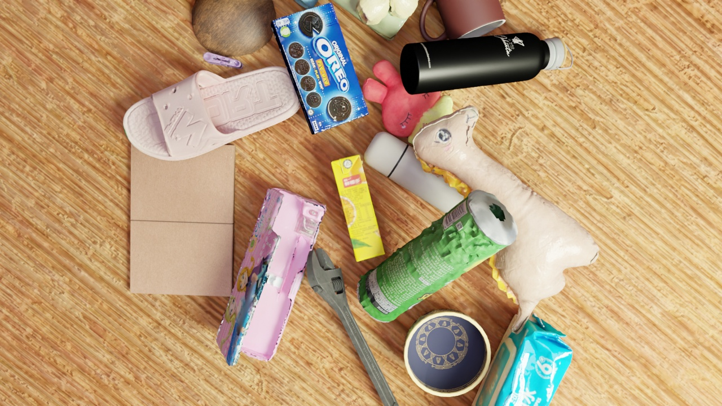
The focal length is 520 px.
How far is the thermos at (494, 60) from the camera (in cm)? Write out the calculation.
Edge pixels: (400, 70), (568, 50)
Physical span across the view ≈ 21.5 cm
Span in the image = √((568 - 400)² + (70 - 50)²) = 169 px
Depth = focal length · physical span / span in the image = 520 · 21.5 / 169 = 66.2 cm
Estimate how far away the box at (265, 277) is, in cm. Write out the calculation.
Edge pixels: (293, 193), (231, 365)
Physical span across the view ≈ 23.9 cm
Span in the image = √((293 - 231)² + (365 - 193)²) = 183 px
Depth = focal length · physical span / span in the image = 520 · 23.9 / 183 = 67.9 cm
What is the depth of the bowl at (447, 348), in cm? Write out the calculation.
Edge pixels: (403, 353), (491, 353)
Physical span across the view ≈ 11.8 cm
Span in the image = 491 - 403 = 88 px
Depth = focal length · physical span / span in the image = 520 · 11.8 / 88 = 69.7 cm
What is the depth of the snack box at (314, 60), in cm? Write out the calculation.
Edge pixels: (300, 11), (339, 125)
Physical span across the view ≈ 15.6 cm
Span in the image = √((339 - 300)² + (125 - 11)²) = 120 px
Depth = focal length · physical span / span in the image = 520 · 15.6 / 120 = 67.6 cm
